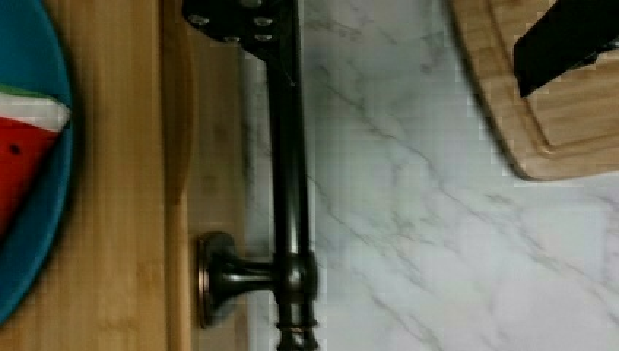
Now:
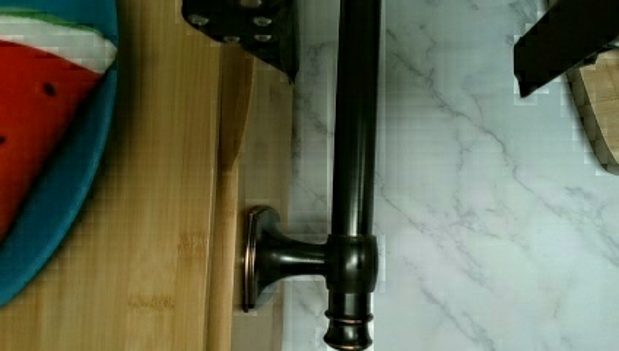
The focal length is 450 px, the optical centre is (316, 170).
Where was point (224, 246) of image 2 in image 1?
[178, 271]
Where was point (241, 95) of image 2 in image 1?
[186, 138]
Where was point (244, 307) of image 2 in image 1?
[202, 325]
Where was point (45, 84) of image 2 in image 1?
[11, 144]
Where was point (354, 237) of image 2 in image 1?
[294, 254]
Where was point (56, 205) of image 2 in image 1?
[26, 247]
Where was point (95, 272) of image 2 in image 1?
[65, 303]
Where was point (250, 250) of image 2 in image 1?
[203, 273]
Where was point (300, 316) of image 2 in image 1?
[263, 328]
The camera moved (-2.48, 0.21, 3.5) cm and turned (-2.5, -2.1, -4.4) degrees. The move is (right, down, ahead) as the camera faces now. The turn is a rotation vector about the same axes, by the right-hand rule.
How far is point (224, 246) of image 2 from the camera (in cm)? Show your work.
Same point in image 1: (178, 271)
Lens distortion: small
Without the rotation = (178, 271) rotated by (2.5, 2.1, 4.4) degrees = (190, 240)
Disparity in x = 190 − 224 = -34 px
Pixels from centre = 190 − 316 = -126 px
Depth = (focal length × move right − pixels from centre × move ahead) ÷ disparity = (450 × (-2.48) − (-126) × 3.5) ÷ (-34) = (-1116 − (-441)) ÷ (-34) = -675 ÷ (-34) = 19.9 cm
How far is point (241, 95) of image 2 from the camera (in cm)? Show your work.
Same point in image 1: (186, 138)
Lens distortion: small
Without the rotation = (186, 138) rotated by (2.5, 2.1, 4.4) degrees = (207, 109)
Disparity in x = 207 − 241 = -34 px
Pixels from centre = 207 − 316 = -109 px
Depth = (focal length × move right − pixels from centre × move ahead) ÷ disparity = (450 × (-2.48) − (-109) × 3.5) ÷ (-34) = (-1116 − (-381.5)) ÷ (-34) = -734.5 ÷ (-34) = 21.6 cm
